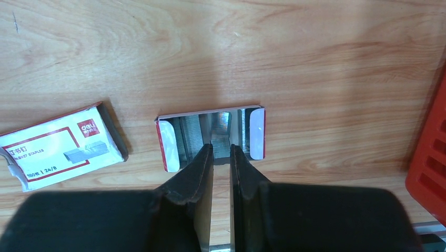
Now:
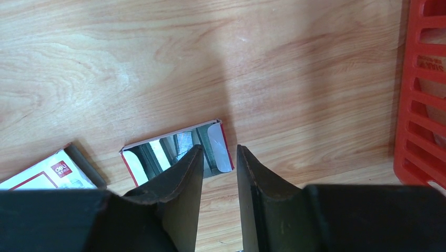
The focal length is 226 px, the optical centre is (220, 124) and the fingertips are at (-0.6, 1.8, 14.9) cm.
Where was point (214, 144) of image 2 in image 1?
[253, 129]
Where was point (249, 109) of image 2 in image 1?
[290, 101]
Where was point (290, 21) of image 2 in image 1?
[350, 22]
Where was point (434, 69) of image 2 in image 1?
out of view
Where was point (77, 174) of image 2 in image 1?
[104, 136]
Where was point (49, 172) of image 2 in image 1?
[73, 129]
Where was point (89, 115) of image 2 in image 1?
[128, 75]
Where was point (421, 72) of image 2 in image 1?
out of view
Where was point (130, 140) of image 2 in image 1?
[166, 111]
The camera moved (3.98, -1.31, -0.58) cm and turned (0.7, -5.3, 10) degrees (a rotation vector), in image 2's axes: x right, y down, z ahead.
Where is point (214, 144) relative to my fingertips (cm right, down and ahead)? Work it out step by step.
Same point in image 1: (253, 129)
Lens distortion: small
Corrected for the turn = (253, 129) rotated by (-0.7, 5.3, -10) degrees = (275, 124)
Disparity in x = 275 - 214 = 61 px
Pixels from centre = 275 - 220 = 55 px
Depth = (focal length * move right - pixels from centre * move ahead) / disparity = (226 * 3.98 - 55 * (-0.58)) / 61 = (899.48 - (-31.9)) / 61 = 931.38 / 61 = 15.3 cm
Right of the camera = (x - centre x) * depth / focal length = (214 - 220) * 15.3 / 226 = -0.4 cm
Down from the camera = (y - centre y) * depth / focal length = (144 - 124) * 15.3 / 226 = 1.4 cm
From the fingertips = (right, down, depth) - fingertips = (-0.4, 1.4, 15.3) - (-0.6, 1.8, 14.9) = (0.2, -0.4, 0.4) cm
Is that point where the fingertips would close? maybe
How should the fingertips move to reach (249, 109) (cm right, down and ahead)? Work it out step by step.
Same point in image 1: (290, 101)
Lens distortion: small
Corrected for the turn = (290, 101) rotated by (-0.7, 5.3, -10) degrees = (308, 89)
Disparity in x = 308 - 249 = 59 px
Pixels from centre = 308 - 220 = 88 px
Depth = (focal length * move right - pixels from centre * move ahead) / disparity = (226 * 3.98 - 88 * (-0.58)) / 59 = (899.48 - (-51.04)) / 59 = 950.52 / 59 = 16.1 cm
Right of the camera = (x - centre x) * depth / focal length = (249 - 220) * 16.1 / 226 = 2.1 cm
Down from the camera = (y - centre y) * depth / focal length = (109 - 124) * 16.1 / 226 = -1.1 cm
From the fingertips = (right, down, depth) - fingertips = (2.1, -1.1, 16.1) - (-0.6, 1.8, 14.9) = (2.7, -2.9, 1.2) cm
Is that point where the fingertips would close? no
